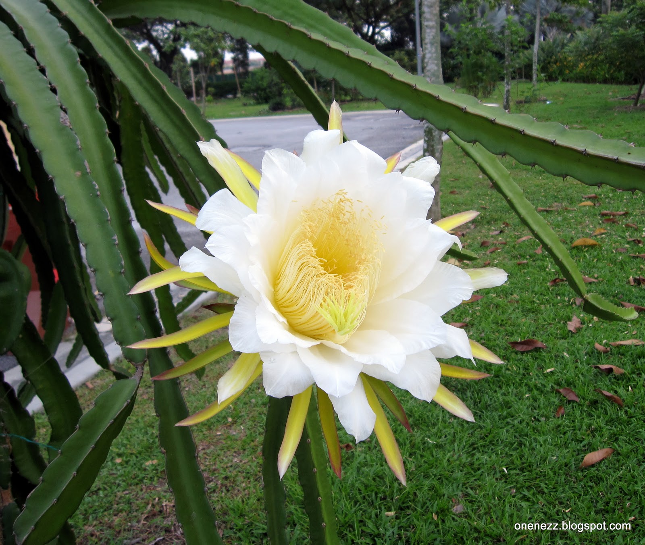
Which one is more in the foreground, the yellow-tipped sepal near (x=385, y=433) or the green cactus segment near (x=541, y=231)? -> The yellow-tipped sepal.
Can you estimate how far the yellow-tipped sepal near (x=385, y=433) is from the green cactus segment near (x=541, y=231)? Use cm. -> 22.8 centimetres.
